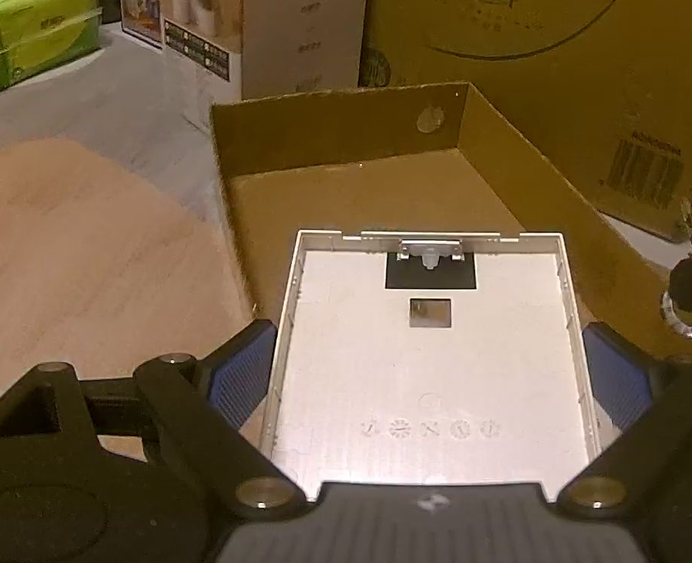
> From where this photo was taken, how far away is point (135, 1)? Reply in plain English.
Point (135, 1) sits about 58.1 cm away.
> please estimate depth for the shallow cardboard tray located at (334, 137)
Reply in plain English.
The shallow cardboard tray located at (334, 137) sits about 42.3 cm away.
> Is point (218, 226) farther from the camera than the white flat plate located at (429, 357), or is it the other way around? Reply in plain English.
Looks like point (218, 226).
> Going by depth from the camera, is point (208, 327) the nearer one relative to point (680, 537)? Answer yes or no.
no
> How far off is point (608, 153) from whoever took this picture? Reply in plain English.
Looks like 38.7 cm.
> The shallow cardboard tray located at (334, 137) to the white flat plate located at (429, 357), how far? Reply in plain English.
roughly 30.2 cm
> Is point (475, 353) at a shallower depth than point (415, 166)? Answer yes or no.
yes
